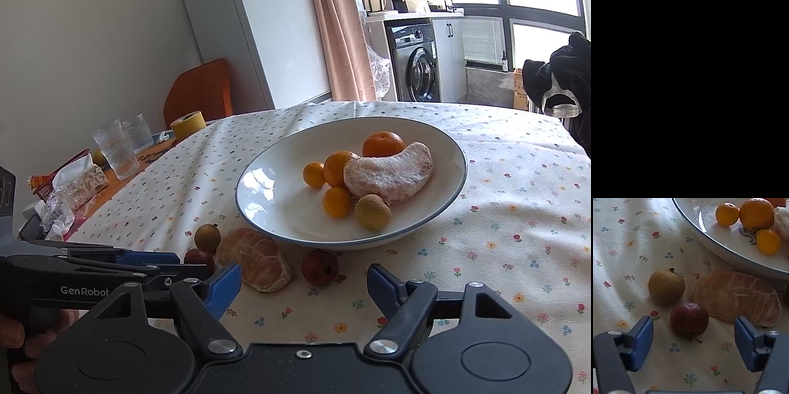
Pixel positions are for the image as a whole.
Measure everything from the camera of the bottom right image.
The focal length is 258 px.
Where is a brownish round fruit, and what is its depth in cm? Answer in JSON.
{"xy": [666, 286], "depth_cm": 18.1}
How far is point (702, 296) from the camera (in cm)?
19.1
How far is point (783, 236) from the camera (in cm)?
25.6
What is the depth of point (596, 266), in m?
0.198
